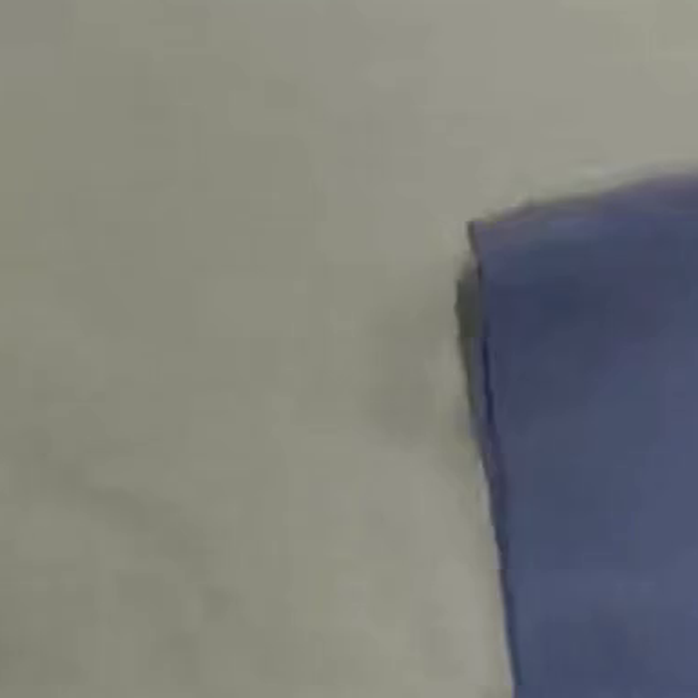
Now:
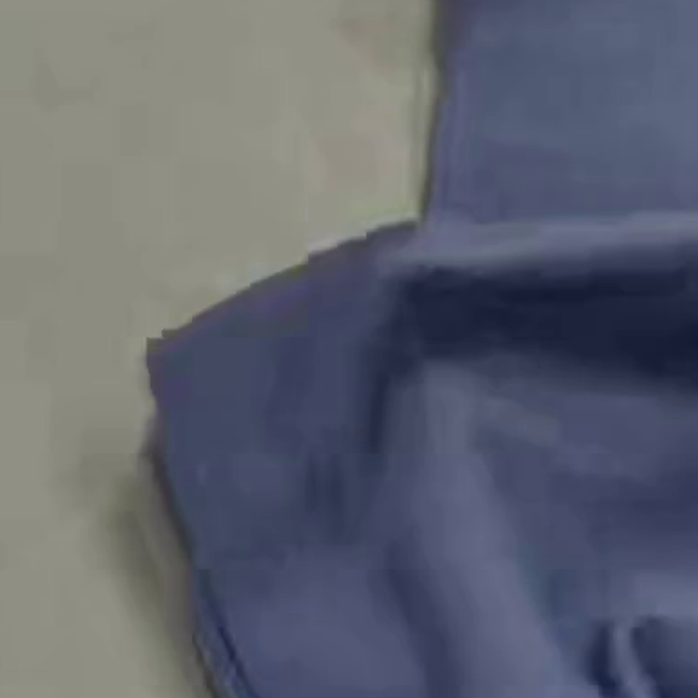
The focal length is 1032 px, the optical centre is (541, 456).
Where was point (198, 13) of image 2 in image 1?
[209, 354]
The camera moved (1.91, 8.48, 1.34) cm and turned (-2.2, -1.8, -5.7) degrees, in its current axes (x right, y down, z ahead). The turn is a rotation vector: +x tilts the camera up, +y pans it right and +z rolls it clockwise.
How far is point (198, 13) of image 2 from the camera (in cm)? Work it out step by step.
Same point in image 1: (209, 354)
Lens distortion: too large to triangulate
Estimated depth: about 28.9 cm
